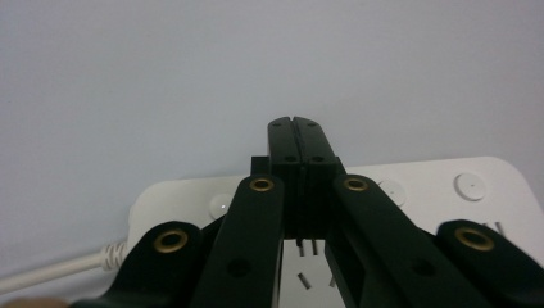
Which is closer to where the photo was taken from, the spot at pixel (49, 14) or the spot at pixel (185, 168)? the spot at pixel (185, 168)
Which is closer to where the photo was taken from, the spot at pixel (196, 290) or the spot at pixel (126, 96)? the spot at pixel (196, 290)
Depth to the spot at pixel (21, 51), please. about 22.7 cm
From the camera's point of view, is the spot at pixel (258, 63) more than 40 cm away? no
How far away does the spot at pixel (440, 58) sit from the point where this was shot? about 22.4 cm
